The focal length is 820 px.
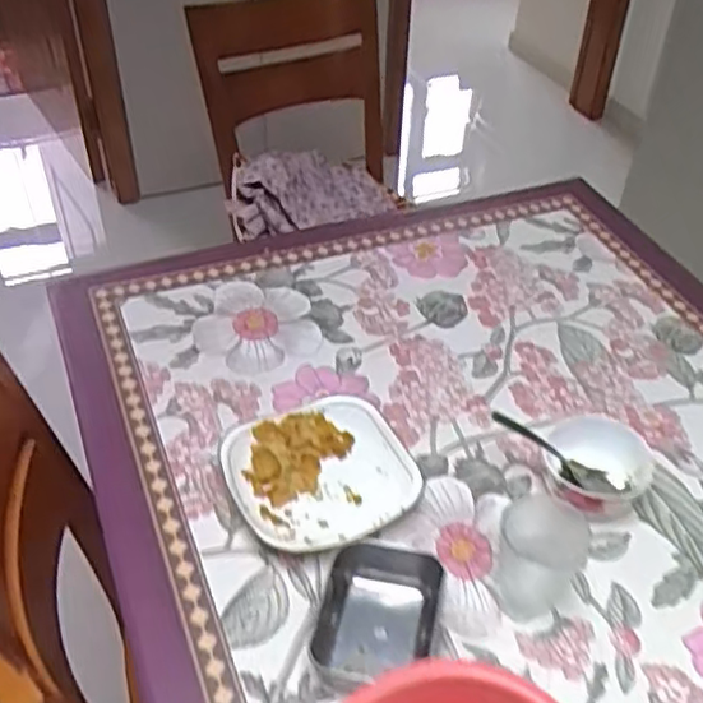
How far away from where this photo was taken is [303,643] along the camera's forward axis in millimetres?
710

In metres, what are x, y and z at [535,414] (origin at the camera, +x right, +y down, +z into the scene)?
(0.211, 0.072, 0.932)

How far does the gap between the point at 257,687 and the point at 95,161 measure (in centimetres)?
202.8

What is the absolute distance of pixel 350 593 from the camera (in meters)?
0.756

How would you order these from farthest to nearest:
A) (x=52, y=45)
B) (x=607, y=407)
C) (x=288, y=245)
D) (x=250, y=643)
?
(x=52, y=45) → (x=288, y=245) → (x=607, y=407) → (x=250, y=643)

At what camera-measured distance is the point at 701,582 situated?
2.526 feet

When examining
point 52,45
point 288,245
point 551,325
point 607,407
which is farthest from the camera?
point 52,45

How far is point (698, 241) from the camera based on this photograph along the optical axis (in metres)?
1.881

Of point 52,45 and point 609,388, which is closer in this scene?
point 609,388

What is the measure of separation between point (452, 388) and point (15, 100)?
2.175 meters

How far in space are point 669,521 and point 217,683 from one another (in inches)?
18.35

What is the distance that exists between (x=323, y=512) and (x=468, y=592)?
16.2cm

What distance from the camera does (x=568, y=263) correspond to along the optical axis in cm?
114.7

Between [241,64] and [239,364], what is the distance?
79.4 cm

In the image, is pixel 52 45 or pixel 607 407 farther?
pixel 52 45

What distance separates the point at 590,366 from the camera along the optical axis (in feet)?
3.239

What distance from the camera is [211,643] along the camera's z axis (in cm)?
71.9

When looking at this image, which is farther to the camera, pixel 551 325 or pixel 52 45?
pixel 52 45

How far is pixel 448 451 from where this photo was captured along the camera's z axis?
34.77 inches

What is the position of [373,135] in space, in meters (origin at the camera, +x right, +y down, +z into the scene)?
(0.047, -0.451, 1.742)

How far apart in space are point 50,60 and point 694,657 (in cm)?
224.7

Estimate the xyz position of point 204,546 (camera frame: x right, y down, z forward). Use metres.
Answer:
(-0.140, 0.187, 0.792)

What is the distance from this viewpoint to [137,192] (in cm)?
241.9
